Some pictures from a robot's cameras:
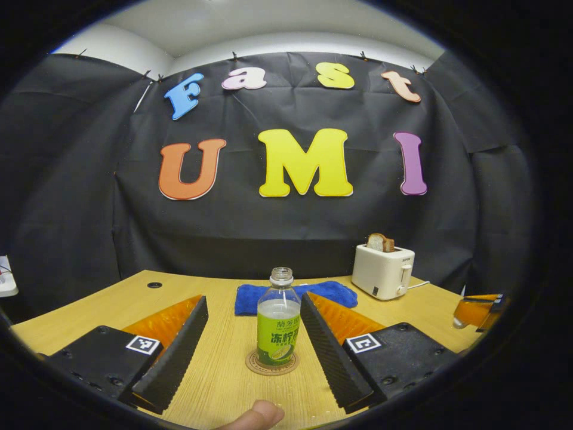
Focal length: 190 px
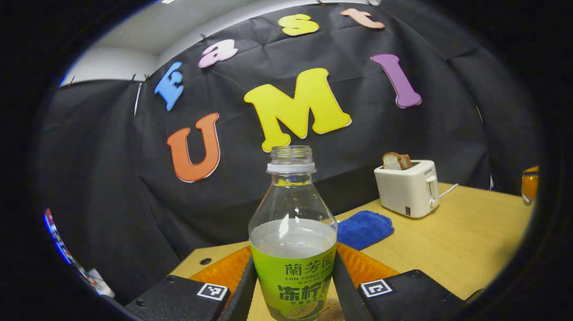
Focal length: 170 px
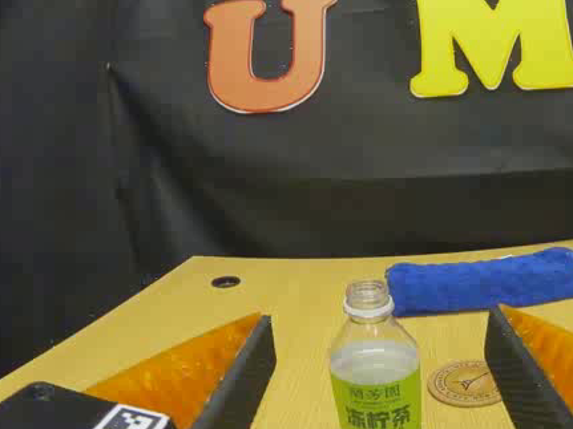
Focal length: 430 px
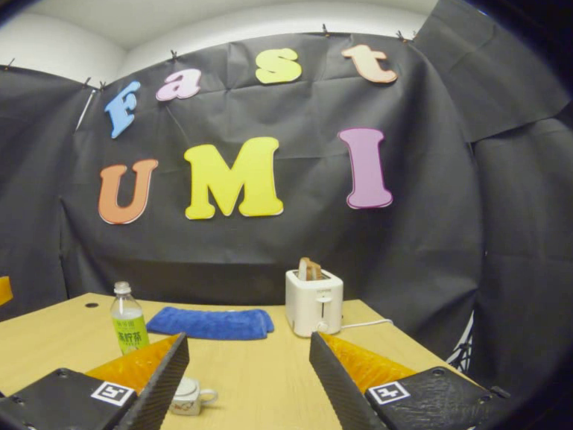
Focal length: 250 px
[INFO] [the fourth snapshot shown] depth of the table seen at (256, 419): 23.9 cm
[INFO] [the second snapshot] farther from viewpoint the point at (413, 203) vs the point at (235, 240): The point at (235, 240)
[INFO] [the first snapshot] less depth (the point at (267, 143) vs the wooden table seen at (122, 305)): The wooden table seen at (122, 305)
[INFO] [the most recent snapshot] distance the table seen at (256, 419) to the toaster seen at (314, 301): 35.4 cm
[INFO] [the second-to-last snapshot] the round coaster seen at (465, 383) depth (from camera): 35.7 cm
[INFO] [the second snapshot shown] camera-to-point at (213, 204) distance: 56.8 cm
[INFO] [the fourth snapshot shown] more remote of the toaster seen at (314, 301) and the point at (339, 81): The point at (339, 81)
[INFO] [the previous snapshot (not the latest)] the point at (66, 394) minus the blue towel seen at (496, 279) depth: -45.7 cm
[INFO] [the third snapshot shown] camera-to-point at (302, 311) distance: 59.0 cm
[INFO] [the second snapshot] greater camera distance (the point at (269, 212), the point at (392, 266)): The point at (392, 266)
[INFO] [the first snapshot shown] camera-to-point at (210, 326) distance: 30.8 cm
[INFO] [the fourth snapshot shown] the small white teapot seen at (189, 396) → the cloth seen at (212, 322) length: 43.6 cm
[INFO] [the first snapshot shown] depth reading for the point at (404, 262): 42.5 cm
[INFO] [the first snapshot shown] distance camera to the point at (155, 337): 6.5 cm
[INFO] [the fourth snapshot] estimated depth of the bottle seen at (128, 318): 30.6 cm
